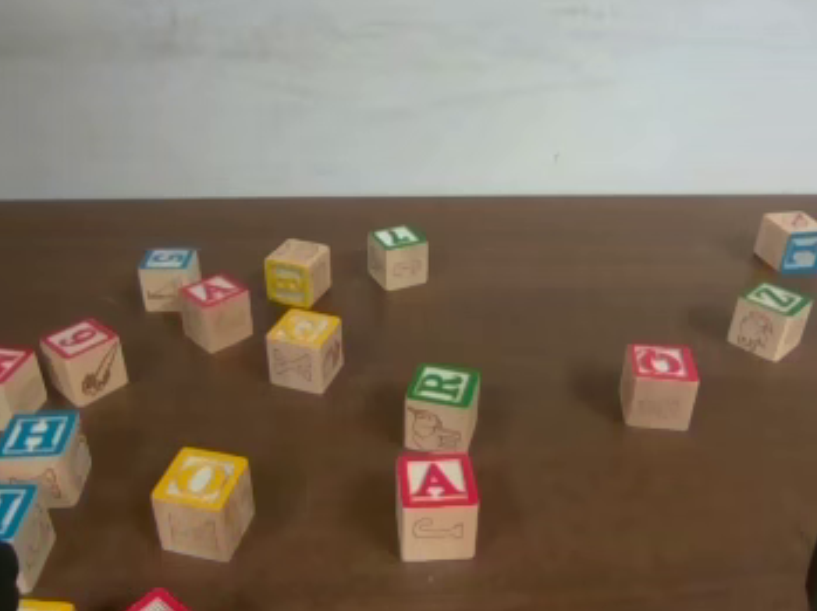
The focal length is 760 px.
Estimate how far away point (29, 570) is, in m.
0.288
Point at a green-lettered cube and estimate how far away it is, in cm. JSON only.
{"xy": [443, 406], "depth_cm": 34.3}
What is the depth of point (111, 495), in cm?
33.5
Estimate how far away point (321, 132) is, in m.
0.598
